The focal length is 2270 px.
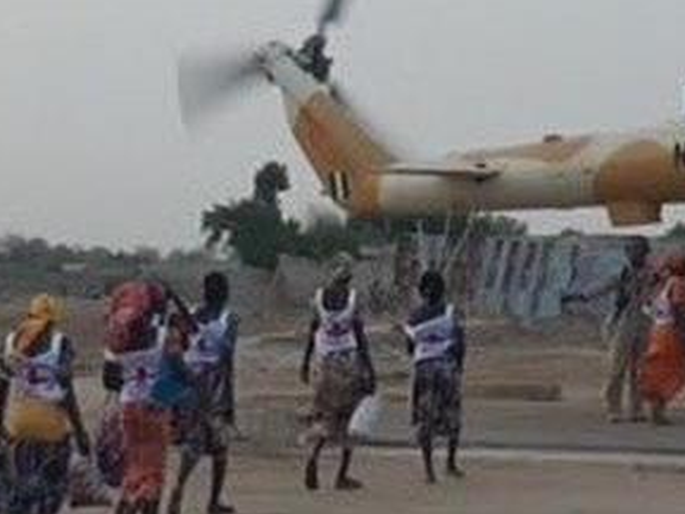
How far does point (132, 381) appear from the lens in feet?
42.5

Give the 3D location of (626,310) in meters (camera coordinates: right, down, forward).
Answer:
(2.65, 0.50, 21.16)

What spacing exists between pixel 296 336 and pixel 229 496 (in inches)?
1166

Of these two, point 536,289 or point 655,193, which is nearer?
point 655,193

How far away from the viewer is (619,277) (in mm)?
21287

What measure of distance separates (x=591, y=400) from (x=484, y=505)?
1148 cm

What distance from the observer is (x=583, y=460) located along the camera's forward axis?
17.8 m

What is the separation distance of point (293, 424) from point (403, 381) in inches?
395

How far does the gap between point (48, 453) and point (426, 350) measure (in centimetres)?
458

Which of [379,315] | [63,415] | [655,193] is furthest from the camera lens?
[379,315]

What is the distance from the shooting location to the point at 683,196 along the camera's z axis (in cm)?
2294

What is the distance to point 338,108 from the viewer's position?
27.3 metres

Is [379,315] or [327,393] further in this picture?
[379,315]

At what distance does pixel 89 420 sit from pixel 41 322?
9.97m

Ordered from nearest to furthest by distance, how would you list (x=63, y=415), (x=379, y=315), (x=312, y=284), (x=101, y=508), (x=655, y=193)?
1. (x=63, y=415)
2. (x=101, y=508)
3. (x=655, y=193)
4. (x=379, y=315)
5. (x=312, y=284)

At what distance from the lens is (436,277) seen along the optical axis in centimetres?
1619

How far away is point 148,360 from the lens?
13.0m

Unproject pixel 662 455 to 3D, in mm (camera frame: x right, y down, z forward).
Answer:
(2522, 1566, 17909)

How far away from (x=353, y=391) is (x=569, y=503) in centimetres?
194

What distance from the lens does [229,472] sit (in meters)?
17.6

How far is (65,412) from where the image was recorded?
39.7ft

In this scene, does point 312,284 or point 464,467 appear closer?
point 464,467

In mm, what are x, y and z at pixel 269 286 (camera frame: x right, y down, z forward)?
(-2009, 823, 62821)
